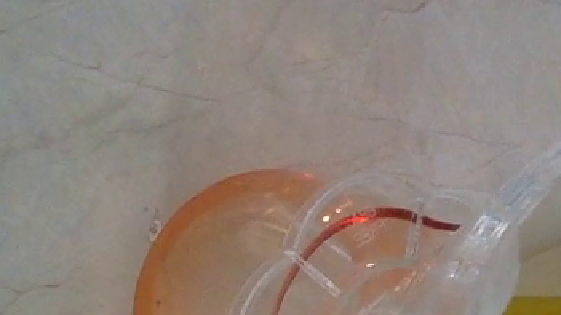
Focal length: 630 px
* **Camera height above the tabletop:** 23 cm
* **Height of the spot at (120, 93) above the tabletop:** 0 cm
